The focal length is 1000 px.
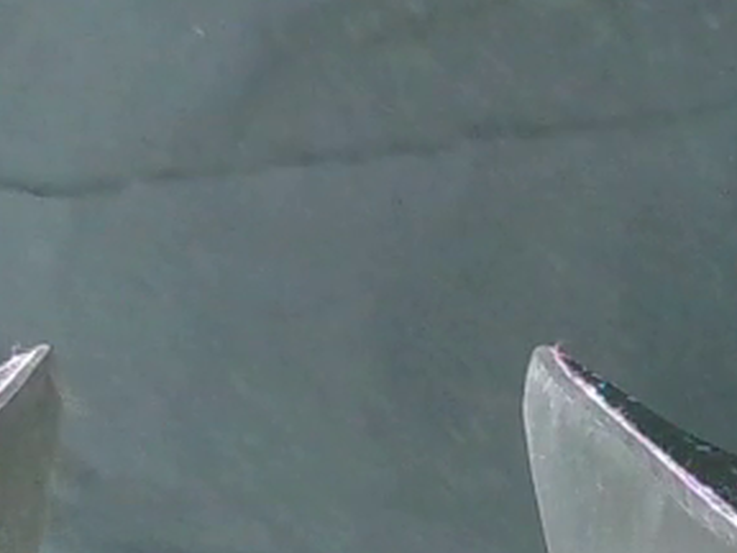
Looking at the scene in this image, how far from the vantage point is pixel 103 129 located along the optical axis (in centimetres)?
32.7

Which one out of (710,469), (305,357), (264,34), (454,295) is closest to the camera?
(710,469)

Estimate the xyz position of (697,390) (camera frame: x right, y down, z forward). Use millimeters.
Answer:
(65, 23, 204)

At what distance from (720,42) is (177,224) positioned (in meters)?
0.16

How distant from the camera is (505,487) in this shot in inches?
8.88

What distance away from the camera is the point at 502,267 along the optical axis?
23.3 centimetres

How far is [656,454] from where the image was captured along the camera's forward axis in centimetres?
10.4

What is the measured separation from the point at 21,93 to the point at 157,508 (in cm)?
16.6

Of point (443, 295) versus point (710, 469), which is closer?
point (710, 469)

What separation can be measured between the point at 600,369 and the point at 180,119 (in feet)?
0.51

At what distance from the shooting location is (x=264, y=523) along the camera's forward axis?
0.26m

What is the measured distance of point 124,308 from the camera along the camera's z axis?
309 mm

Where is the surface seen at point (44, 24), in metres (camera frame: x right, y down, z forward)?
(-0.119, -0.092, 0.356)

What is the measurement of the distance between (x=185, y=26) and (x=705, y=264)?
180 millimetres

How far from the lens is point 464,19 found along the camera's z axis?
24.9 cm

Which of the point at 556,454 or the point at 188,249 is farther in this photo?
the point at 188,249

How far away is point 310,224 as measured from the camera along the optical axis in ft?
0.88

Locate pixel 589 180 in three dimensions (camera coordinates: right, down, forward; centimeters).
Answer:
(4.8, -2.1, 22.3)

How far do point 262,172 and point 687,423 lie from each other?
0.443 ft

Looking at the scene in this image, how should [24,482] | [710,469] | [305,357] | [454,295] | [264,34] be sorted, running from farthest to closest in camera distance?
[264,34], [305,357], [454,295], [24,482], [710,469]

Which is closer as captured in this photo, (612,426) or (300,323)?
(612,426)

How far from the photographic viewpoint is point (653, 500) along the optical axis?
100mm

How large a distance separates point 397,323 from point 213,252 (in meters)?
0.07
